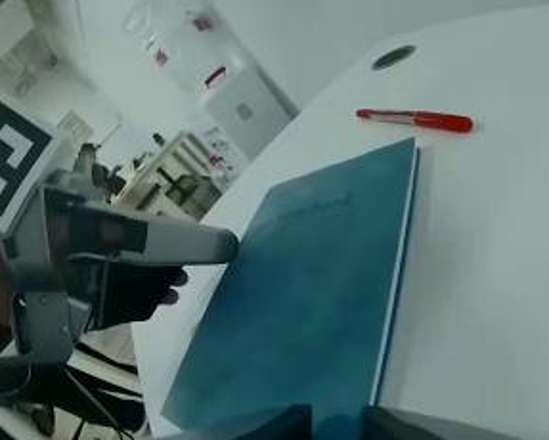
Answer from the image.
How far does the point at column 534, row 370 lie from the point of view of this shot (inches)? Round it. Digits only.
3
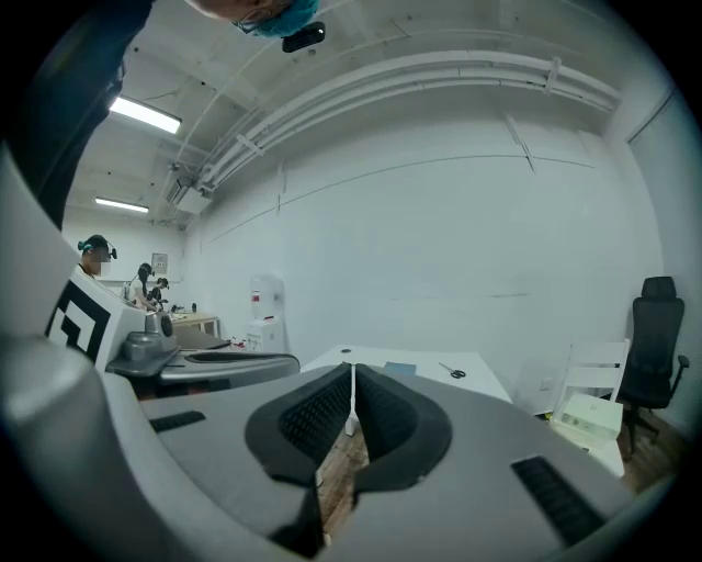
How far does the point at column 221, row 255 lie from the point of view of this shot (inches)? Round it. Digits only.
93
